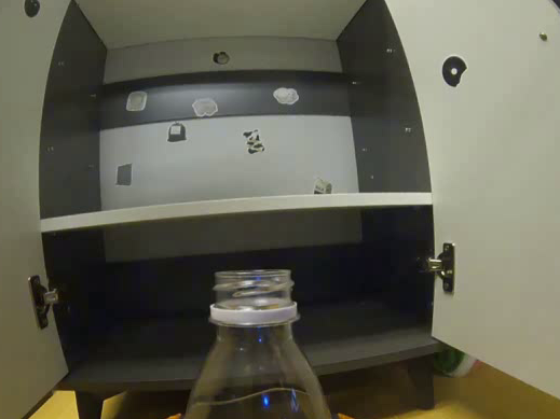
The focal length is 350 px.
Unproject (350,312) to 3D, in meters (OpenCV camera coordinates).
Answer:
(0.105, 0.169, 0.477)

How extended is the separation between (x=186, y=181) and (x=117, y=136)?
17.2 cm

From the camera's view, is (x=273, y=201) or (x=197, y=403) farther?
(x=273, y=201)

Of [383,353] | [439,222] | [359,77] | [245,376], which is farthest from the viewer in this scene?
[359,77]

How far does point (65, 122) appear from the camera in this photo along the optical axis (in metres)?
0.412

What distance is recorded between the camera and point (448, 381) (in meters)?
0.421

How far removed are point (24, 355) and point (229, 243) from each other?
1.314 ft

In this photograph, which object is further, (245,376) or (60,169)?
(60,169)

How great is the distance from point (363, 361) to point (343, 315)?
15.4 centimetres

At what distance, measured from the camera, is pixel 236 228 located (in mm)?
591

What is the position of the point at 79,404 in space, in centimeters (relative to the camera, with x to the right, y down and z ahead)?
(-24.4, 25.6, 29.9)

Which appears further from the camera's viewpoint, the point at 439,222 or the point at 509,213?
the point at 439,222

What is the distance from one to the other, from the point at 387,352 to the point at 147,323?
37.8 cm

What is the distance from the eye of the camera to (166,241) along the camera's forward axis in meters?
0.563

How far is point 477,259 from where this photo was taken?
30.5cm

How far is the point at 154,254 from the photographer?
557 millimetres

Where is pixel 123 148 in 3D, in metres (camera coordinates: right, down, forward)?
(-0.287, -0.142, 0.594)

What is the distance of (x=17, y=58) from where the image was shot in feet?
0.796

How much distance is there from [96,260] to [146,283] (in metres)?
0.106

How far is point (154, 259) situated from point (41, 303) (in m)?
0.287

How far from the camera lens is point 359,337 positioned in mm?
372

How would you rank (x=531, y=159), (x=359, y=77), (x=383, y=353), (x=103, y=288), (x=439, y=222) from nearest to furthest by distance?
(x=531, y=159)
(x=383, y=353)
(x=439, y=222)
(x=103, y=288)
(x=359, y=77)

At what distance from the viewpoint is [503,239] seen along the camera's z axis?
0.269 m
